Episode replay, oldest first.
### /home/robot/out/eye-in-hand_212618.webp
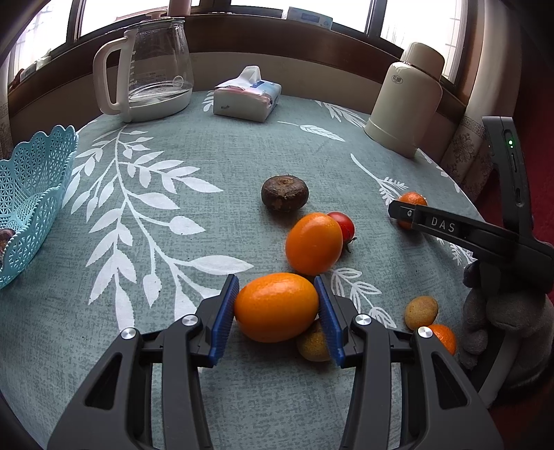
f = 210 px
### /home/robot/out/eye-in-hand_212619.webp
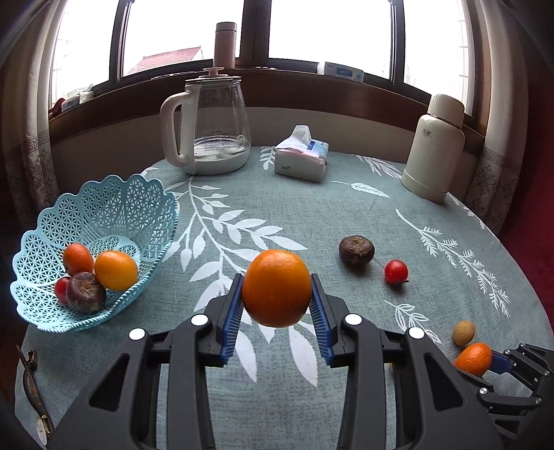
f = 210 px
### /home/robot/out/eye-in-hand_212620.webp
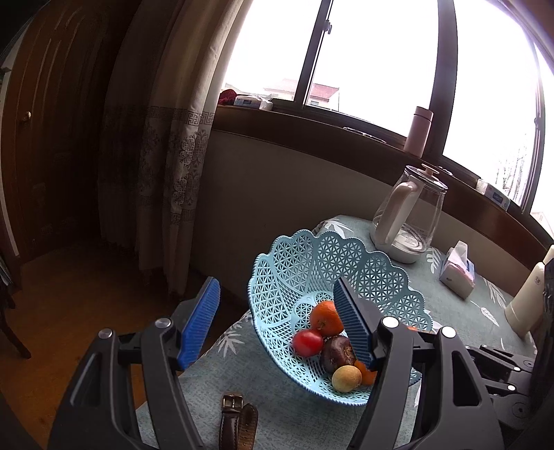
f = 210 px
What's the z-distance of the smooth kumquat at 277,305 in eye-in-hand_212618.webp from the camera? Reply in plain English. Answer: Roughly 94 mm.
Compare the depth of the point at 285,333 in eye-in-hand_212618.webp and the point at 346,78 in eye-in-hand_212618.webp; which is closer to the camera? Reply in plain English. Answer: The point at 285,333 in eye-in-hand_212618.webp is the nearer one.
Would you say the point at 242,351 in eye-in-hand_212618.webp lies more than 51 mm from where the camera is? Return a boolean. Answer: True
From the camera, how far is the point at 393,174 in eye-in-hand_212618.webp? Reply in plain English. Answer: Its depth is about 273 mm.
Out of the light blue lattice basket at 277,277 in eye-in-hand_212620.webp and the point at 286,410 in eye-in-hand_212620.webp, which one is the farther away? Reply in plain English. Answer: The light blue lattice basket at 277,277 in eye-in-hand_212620.webp is more distant.
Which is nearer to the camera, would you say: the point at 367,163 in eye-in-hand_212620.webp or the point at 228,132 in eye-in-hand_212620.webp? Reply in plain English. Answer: That's the point at 367,163 in eye-in-hand_212620.webp.
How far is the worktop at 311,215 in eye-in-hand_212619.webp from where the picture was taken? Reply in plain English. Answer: 286 mm.
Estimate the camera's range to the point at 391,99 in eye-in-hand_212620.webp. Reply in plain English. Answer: Roughly 608 mm from the viewpoint.
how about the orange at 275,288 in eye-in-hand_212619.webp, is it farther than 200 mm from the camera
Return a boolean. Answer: False
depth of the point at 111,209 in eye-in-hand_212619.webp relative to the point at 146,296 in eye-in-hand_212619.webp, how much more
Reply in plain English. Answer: Approximately 53 mm.
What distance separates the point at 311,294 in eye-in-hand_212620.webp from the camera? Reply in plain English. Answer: It's 254 mm away.
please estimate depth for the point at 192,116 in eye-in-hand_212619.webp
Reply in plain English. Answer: It's about 314 mm away.
